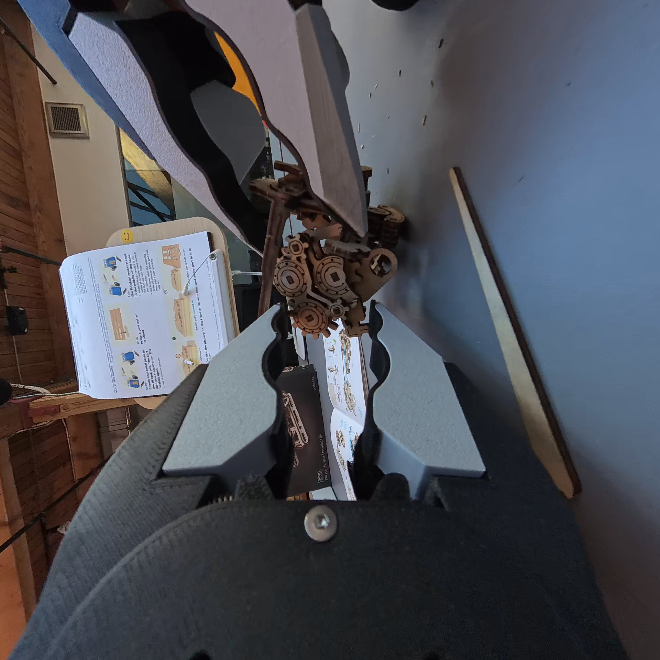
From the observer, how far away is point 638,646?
0.063 m

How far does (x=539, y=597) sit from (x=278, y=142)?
0.621m

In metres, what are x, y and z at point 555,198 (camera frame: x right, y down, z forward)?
(0.055, -0.032, 0.068)

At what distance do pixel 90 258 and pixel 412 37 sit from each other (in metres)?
0.621

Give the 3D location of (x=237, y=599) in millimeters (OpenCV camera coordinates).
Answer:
(-14, 41, 42)

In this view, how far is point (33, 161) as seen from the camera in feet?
11.153

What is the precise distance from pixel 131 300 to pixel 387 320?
0.558m

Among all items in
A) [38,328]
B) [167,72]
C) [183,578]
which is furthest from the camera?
[38,328]

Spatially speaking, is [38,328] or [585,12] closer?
[585,12]

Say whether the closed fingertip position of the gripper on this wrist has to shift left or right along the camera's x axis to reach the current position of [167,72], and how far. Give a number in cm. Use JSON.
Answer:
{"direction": "left", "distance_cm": 5.6}

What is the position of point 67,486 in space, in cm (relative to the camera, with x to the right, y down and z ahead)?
(-323.2, 192.8, 341.0)

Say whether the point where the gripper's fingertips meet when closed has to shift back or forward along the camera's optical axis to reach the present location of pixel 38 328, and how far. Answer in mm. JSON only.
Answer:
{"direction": "forward", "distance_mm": 3123}

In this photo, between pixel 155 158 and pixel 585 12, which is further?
pixel 155 158

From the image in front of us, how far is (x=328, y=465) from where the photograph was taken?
449mm

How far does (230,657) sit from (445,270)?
11.7 centimetres

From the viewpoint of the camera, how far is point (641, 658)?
2.48 inches

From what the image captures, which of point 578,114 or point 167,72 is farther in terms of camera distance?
point 167,72

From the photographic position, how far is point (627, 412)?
60mm

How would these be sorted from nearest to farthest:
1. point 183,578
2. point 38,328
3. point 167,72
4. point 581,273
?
point 183,578 → point 581,273 → point 167,72 → point 38,328

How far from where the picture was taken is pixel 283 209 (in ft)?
0.387

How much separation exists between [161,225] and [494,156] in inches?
21.97

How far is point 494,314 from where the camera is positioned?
0.087m

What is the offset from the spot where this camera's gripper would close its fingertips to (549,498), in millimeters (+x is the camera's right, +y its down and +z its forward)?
(46, 49, -96)

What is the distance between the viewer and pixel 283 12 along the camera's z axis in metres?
0.067

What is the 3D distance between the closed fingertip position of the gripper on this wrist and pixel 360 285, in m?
0.026

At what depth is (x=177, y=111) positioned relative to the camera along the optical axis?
103 mm

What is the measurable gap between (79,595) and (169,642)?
0.020 meters
